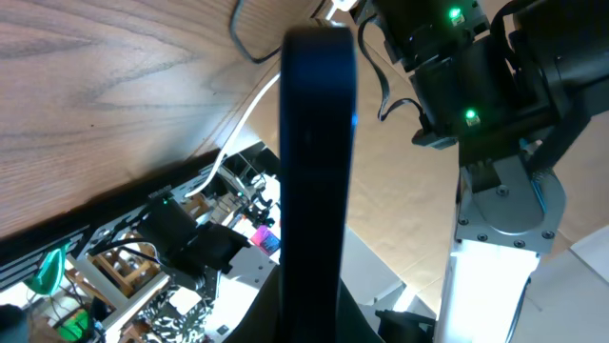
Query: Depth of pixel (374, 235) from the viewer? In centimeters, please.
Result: Around 94.0 cm.
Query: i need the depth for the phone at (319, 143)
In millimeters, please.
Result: It's about 50 mm away.
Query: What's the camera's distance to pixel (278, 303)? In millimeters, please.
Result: Around 68 mm.
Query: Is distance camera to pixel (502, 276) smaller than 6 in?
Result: no
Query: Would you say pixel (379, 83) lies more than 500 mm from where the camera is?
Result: yes
